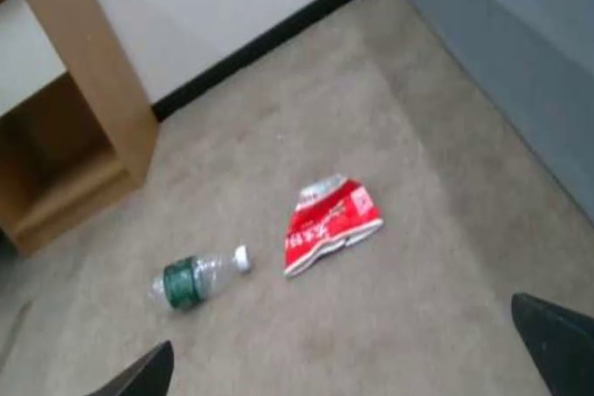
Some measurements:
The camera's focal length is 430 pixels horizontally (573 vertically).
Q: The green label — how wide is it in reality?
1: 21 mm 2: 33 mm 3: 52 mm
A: 3
